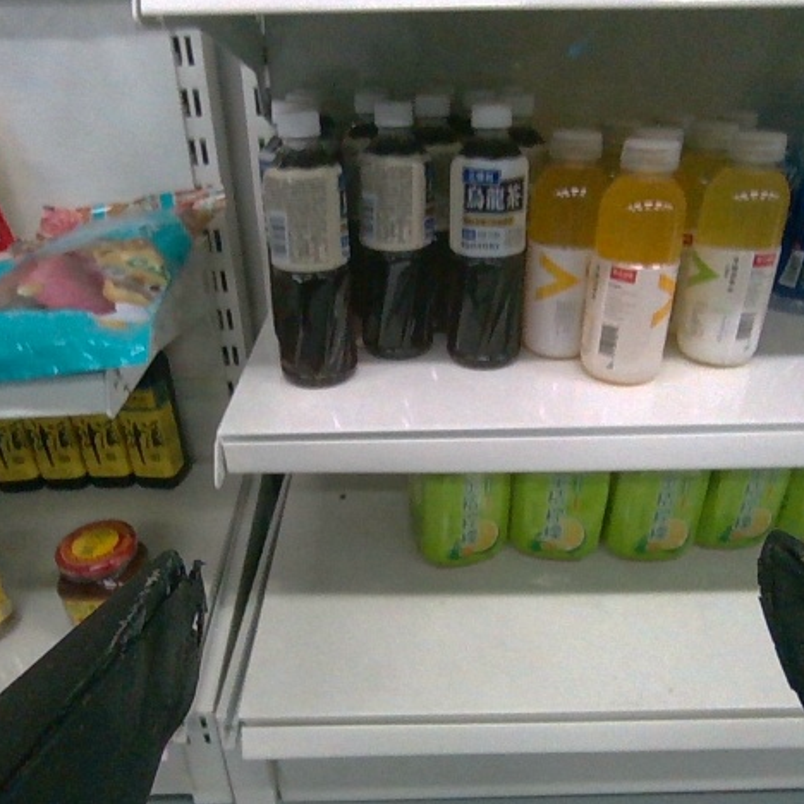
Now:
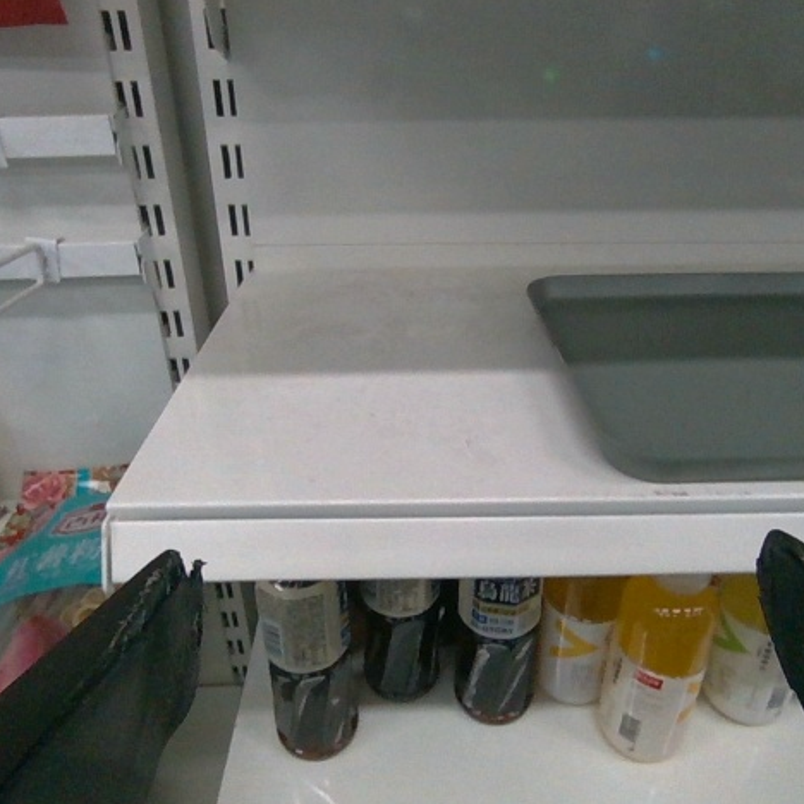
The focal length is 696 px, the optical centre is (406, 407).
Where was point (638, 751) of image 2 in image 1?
[616, 367]
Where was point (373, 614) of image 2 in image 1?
[372, 252]
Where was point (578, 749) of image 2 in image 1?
[562, 380]
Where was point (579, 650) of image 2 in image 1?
[562, 284]
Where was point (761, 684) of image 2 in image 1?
[730, 309]
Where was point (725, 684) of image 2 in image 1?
[698, 322]
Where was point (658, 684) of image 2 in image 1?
[633, 277]
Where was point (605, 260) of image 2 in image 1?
out of view
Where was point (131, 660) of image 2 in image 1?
on the gripper
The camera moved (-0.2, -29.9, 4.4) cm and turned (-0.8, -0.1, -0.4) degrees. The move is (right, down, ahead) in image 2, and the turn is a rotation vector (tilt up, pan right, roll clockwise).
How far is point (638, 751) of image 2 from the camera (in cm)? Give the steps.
Match in image 1: (616, 367)
Lens distortion: small
Without the rotation = (616, 367) rotated by (0.8, 0.1, 0.4) degrees = (618, 359)
Parallax in y = 359 - 751 = -392 px
Pixels from centre = 359 - 407 = -48 px
Depth = (focal length × move down - pixels from centre × move ahead) / parallax = (696 × (-29.9) - (-48) × 4.4) / (-392) = (-20810.4 - (-211.2)) / (-392) = -20599.2 / (-392) = 52.5 cm
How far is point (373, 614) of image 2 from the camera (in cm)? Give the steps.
Match in image 1: (372, 252)
Lens distortion: small
Without the rotation = (372, 252) rotated by (0.8, 0.1, 0.4) degrees = (374, 242)
Parallax in y = 242 - 614 = -372 px
Pixels from centre = 242 - 407 = -165 px
Depth = (focal length × move down - pixels from centre × move ahead) / parallax = (696 × (-29.9) - (-165) × 4.4) / (-372) = (-20810.4 - (-726)) / (-372) = -20084.4 / (-372) = 54.0 cm
